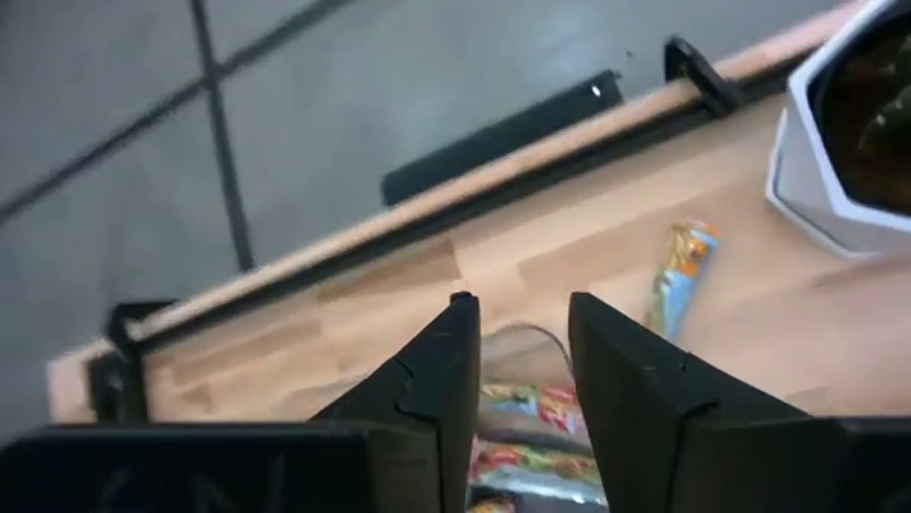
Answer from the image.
Estimate how far the wrapper located at 692,235 sits to the left or right of the gripper tips. Round it. Use a full sentence. To be in line with the wrapper located at 692,235, the fingertips should slide 15 centimeters right.
You're trying to reach the white faceted pot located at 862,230. Move left or right? Use a full sentence. In this image, the white faceted pot sits on the gripper's right.
How far does the hand have to reach forward to get level with the wrapper located at 692,235? Round it. Use a full sentence. To be level with the wrapper located at 692,235, the gripper must still advance 27 centimeters.
How far is it, along the gripper's heading, from the fingertips to the white faceted pot? Round it. Use a full sentence. The axial distance from the jaws to the white faceted pot is 15 centimeters.
